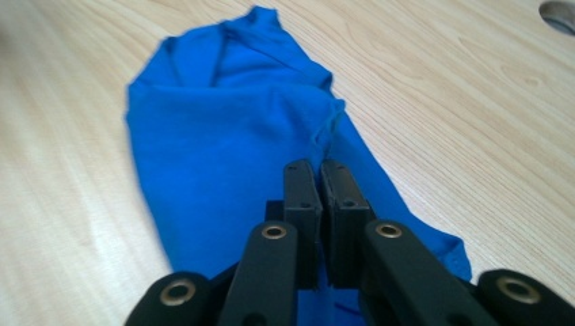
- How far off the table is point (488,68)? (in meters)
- 0.000m
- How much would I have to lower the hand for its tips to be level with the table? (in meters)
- 0.057m
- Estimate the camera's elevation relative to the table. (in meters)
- 0.159m
